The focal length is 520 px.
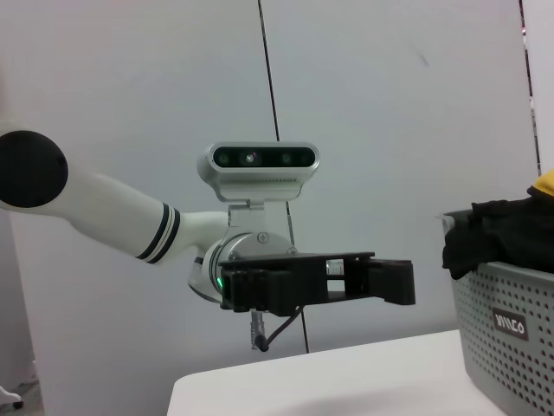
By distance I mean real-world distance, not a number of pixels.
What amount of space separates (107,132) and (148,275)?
218mm

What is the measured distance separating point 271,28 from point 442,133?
12.10 inches

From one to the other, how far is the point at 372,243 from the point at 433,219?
104 millimetres

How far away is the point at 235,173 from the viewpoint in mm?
436

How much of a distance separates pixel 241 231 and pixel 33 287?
1.476 feet

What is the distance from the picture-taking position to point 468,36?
80.8 cm

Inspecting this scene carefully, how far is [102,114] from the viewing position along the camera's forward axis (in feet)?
2.505

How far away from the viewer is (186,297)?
0.793m

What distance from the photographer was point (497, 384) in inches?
21.07

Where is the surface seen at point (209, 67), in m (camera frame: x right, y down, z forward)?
(-0.107, -0.209, 0.774)

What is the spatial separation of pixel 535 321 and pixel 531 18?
21.28 inches

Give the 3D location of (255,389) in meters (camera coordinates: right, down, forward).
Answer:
(-0.034, 0.229, 0.671)

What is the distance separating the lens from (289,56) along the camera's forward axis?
2.575 ft

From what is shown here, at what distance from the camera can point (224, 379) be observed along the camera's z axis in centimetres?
71.9

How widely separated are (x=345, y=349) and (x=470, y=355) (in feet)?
0.776

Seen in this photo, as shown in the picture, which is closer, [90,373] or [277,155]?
[277,155]

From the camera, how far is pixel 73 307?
0.774 metres

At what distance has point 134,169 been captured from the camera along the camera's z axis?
77.4 cm

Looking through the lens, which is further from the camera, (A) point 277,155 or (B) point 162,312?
(B) point 162,312

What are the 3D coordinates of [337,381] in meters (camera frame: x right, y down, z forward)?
(0.069, 0.219, 0.670)

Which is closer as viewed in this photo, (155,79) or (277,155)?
(277,155)
